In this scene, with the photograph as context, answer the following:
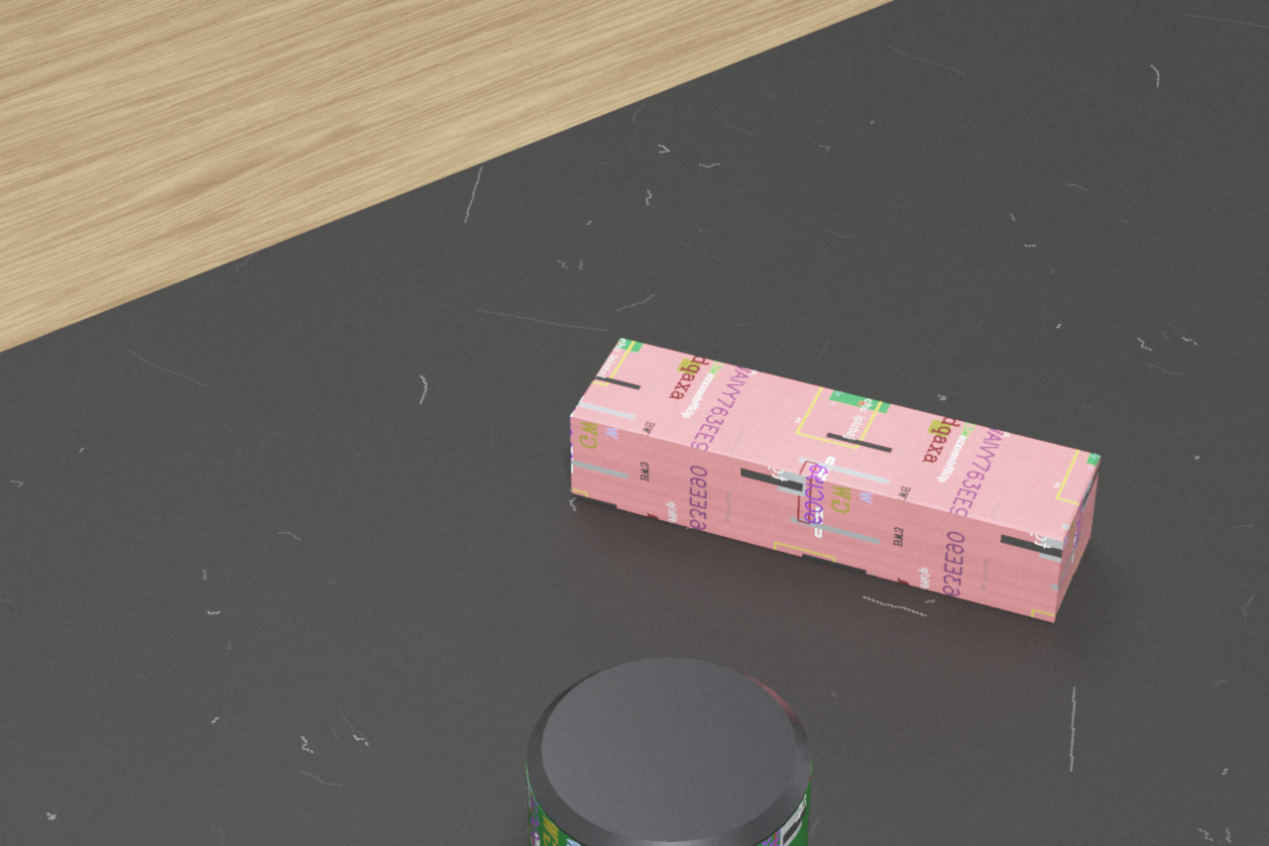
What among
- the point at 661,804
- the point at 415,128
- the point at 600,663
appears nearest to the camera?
the point at 661,804

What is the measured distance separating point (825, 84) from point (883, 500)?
0.291m

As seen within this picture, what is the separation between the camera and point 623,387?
1020 mm

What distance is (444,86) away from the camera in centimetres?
280.8

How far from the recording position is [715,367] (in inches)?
40.47

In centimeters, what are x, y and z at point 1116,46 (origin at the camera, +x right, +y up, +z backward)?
(19.6, 15.3, -124.5)

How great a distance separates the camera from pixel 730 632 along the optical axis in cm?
98.3

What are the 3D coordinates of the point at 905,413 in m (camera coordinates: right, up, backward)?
(0.089, 0.003, -1.009)

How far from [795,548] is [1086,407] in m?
0.130

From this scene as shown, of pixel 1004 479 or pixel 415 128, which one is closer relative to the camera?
pixel 1004 479

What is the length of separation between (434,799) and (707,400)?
0.172 m

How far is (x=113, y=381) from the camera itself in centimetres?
108.1

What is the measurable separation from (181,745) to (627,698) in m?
0.198

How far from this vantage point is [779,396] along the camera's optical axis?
1.016m

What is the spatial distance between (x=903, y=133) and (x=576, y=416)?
9.91 inches

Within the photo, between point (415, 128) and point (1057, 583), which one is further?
point (415, 128)

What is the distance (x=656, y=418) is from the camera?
1.007 metres

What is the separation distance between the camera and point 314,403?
1072 millimetres

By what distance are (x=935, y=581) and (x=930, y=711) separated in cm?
5.4

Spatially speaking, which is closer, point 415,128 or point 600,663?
point 600,663

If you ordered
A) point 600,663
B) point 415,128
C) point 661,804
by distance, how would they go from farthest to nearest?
point 415,128 > point 600,663 > point 661,804

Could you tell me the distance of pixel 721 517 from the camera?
3.321ft

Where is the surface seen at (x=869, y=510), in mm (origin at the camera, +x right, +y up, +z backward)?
(76, -28, -985)
